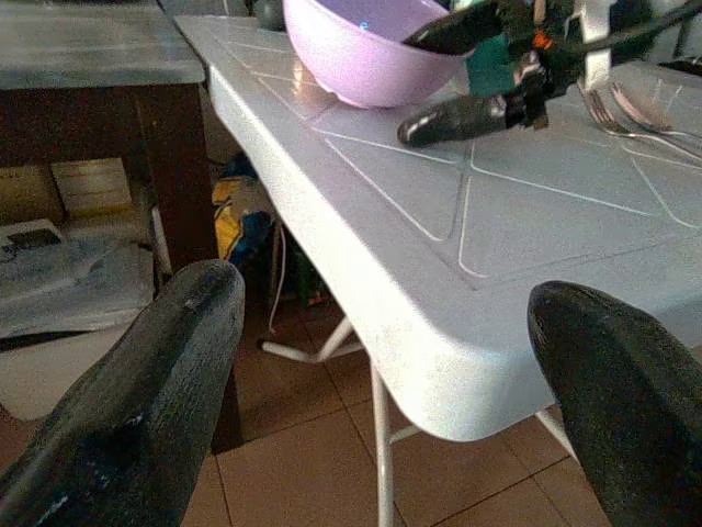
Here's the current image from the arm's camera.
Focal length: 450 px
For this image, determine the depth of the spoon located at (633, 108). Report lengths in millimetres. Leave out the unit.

379

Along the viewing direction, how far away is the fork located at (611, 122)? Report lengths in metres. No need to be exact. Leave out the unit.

0.37

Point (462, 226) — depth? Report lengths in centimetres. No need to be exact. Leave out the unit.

21

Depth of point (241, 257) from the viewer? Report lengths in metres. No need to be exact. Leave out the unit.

0.92

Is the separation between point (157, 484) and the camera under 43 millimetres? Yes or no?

No

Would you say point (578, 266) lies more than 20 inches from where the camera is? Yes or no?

No

